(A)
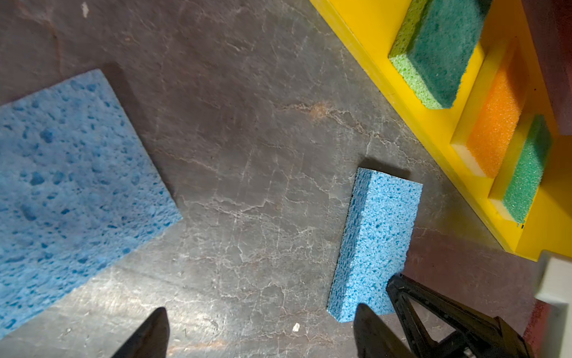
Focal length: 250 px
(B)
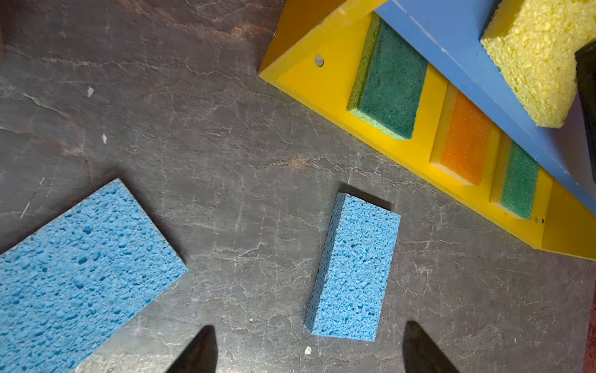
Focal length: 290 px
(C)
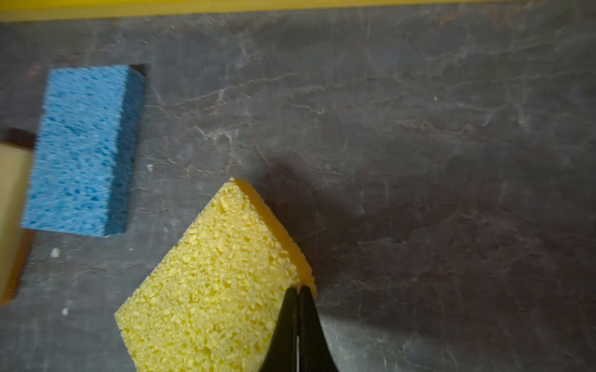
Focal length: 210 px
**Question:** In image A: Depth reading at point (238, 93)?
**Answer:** about 150 millimeters

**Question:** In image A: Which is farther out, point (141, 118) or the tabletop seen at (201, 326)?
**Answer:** the tabletop seen at (201, 326)

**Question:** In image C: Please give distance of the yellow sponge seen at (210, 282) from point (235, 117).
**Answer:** about 103 millimeters

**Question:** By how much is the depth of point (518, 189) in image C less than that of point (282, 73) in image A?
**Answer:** 47 millimeters

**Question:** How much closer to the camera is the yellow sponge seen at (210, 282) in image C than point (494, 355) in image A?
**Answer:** 83 millimeters

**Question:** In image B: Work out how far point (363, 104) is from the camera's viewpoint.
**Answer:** about 259 millimeters

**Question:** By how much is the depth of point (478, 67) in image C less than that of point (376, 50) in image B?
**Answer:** 135 millimeters

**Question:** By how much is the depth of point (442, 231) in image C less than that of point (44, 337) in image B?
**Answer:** 59 millimeters

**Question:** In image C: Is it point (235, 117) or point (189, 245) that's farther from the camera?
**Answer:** point (235, 117)

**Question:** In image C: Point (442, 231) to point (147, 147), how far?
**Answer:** about 213 millimeters

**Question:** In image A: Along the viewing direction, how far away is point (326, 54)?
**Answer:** about 183 millimeters

